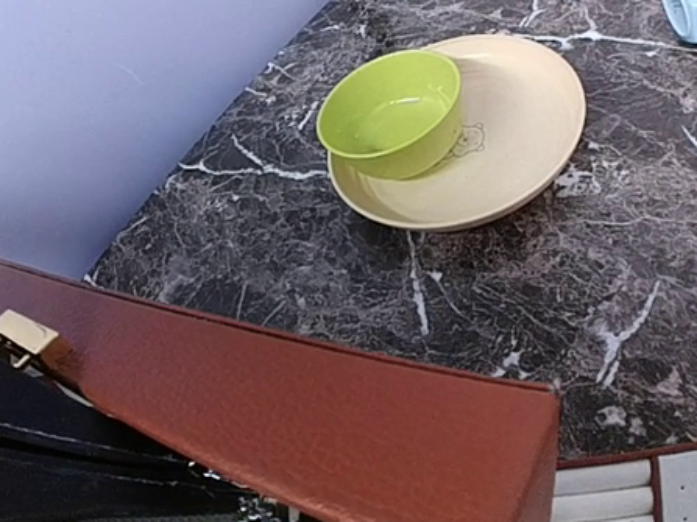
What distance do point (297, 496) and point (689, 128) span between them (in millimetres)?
367

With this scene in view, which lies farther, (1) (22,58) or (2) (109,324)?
(1) (22,58)

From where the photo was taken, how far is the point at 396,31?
521mm

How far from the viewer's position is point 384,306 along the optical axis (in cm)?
34.8

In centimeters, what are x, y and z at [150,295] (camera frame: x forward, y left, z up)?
(45.8, 17.8, -3.1)

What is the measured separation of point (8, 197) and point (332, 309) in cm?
37.9

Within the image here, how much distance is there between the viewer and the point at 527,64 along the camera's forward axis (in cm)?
38.7

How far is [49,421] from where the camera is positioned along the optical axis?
86 mm

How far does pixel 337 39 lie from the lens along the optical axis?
22.13 inches

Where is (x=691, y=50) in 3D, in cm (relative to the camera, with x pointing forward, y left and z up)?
(34.4, -27.7, 16.3)

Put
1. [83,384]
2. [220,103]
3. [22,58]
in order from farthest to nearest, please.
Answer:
[220,103] → [22,58] → [83,384]

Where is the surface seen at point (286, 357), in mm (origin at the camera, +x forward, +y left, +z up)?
(90, 10, -16)

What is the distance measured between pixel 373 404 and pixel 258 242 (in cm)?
36.7

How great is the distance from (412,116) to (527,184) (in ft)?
0.388

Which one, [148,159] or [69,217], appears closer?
[69,217]

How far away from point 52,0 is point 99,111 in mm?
135

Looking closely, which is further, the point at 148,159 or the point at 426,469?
the point at 148,159

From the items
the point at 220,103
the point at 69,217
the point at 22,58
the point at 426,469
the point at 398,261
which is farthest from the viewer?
the point at 220,103

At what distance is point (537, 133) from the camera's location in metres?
0.360

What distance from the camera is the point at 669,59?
0.349 m

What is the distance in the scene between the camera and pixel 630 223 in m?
0.300

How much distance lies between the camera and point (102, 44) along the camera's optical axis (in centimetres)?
50.0

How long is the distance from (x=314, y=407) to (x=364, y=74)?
1.221 ft
